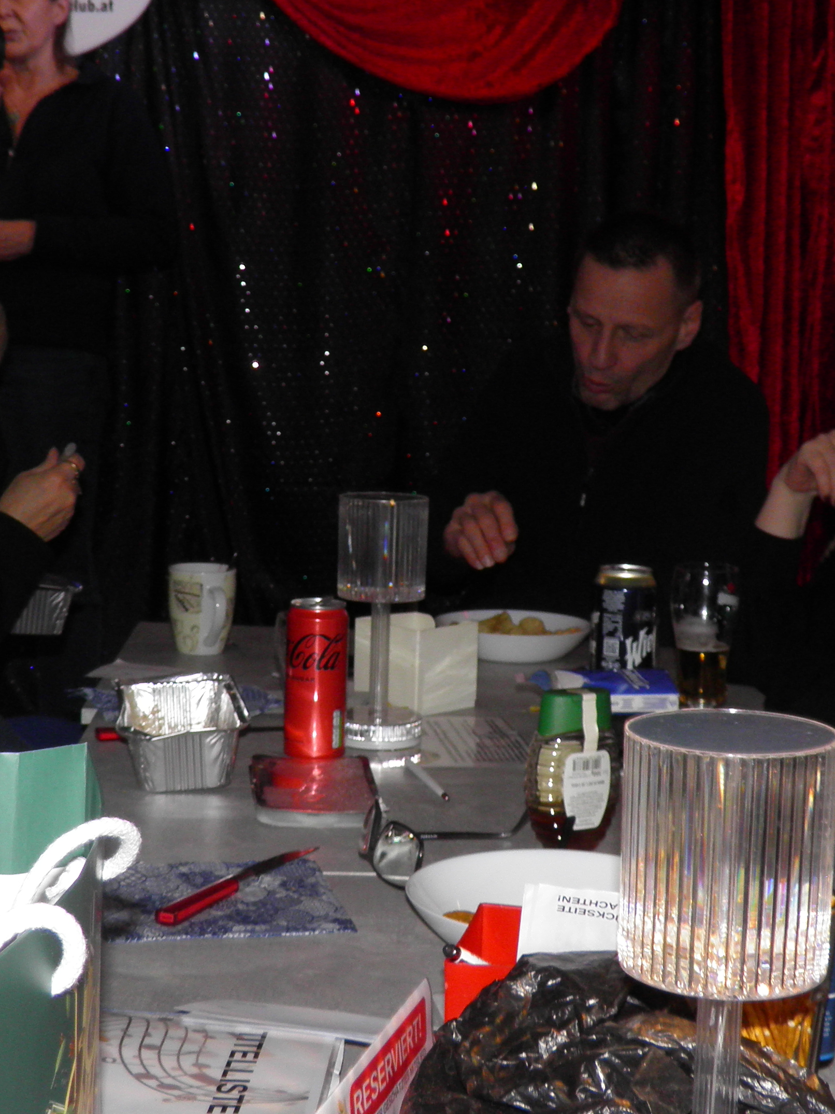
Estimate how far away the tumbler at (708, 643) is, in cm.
198.9
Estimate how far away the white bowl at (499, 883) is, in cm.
116.3
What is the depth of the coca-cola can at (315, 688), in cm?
171.8
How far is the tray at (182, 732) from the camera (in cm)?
166.8
